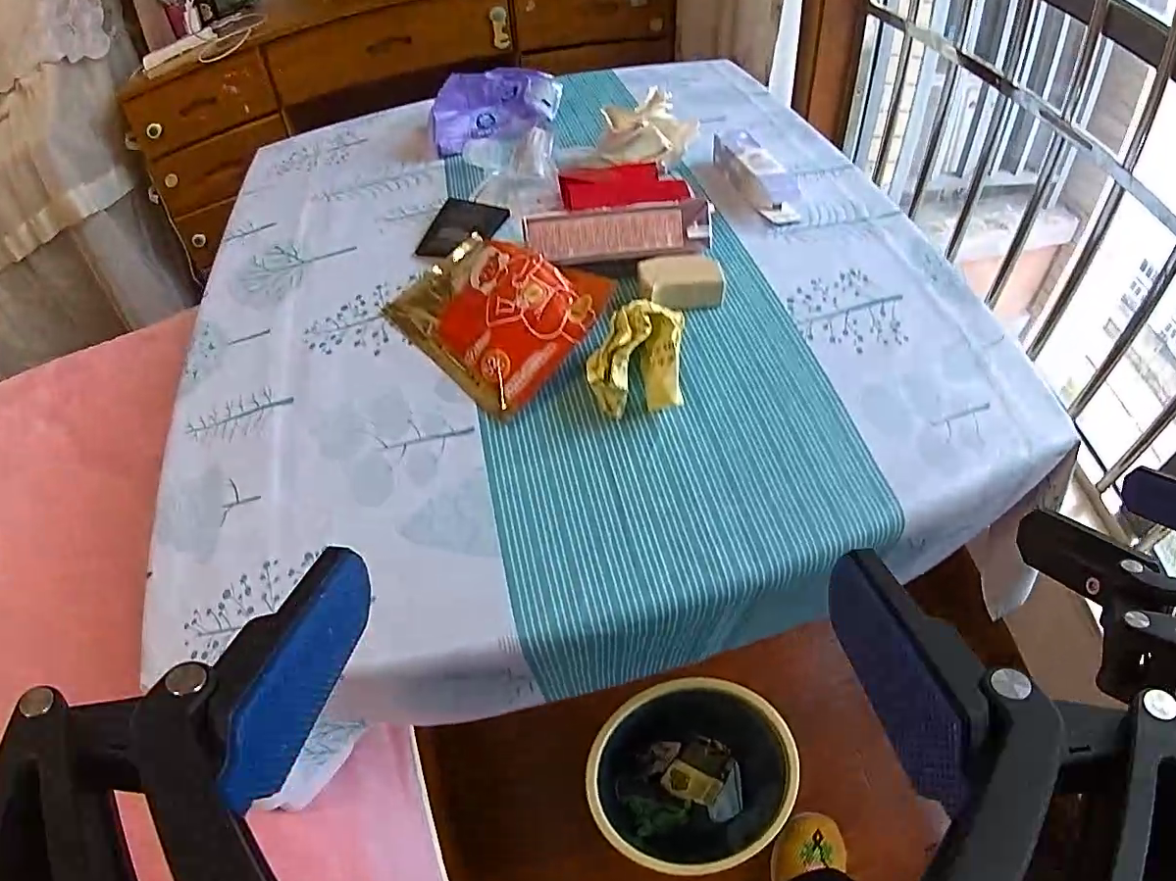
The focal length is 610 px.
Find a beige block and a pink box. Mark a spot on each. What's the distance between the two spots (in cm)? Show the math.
Beige block: at (679, 282), depth ≈ 40.9 cm
Pink box: at (615, 232), depth ≈ 41.9 cm
Offset in the image plane ≈ 5.8 cm
Depth offset = 41.9 − 40.9 = 1.0 cm
Straight-line distance = √(offset in the image plane² + depth offset²) = √(5.8² + 1.0²) = 5.9 cm
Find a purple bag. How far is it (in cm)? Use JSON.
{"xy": [492, 107], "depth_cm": 60.1}
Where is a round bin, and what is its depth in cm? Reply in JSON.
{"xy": [693, 773], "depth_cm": 74.1}
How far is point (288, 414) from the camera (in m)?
0.382
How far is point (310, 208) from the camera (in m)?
0.545
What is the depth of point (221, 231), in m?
1.151
